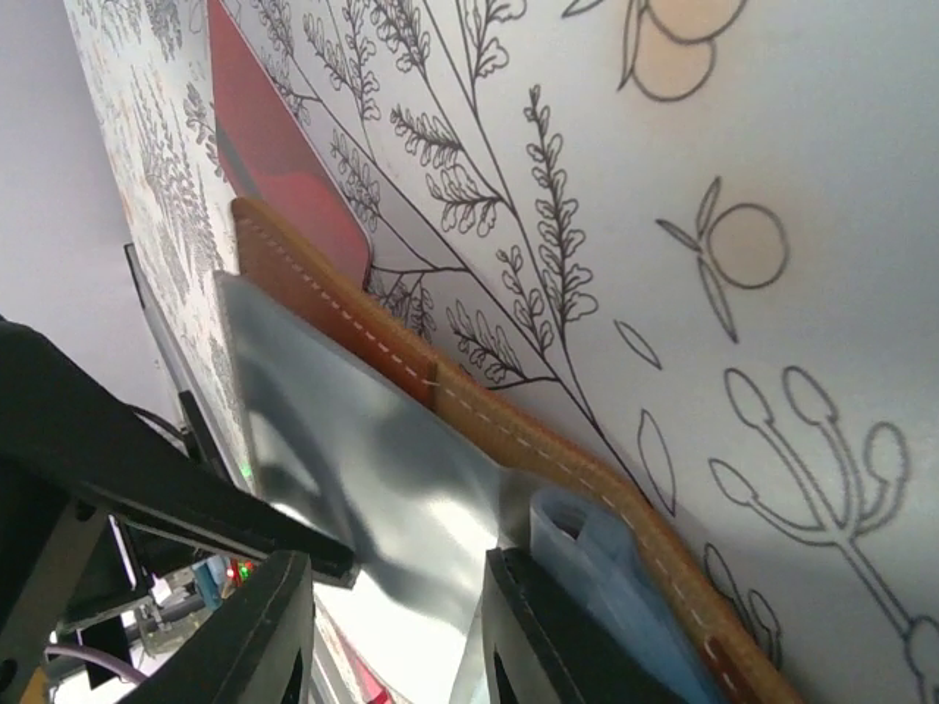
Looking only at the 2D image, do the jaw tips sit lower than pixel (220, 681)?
no
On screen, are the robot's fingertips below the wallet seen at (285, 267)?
yes
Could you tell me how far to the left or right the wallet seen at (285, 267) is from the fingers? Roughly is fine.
3 centimetres left
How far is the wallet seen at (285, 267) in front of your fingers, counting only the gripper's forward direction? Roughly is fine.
6 centimetres
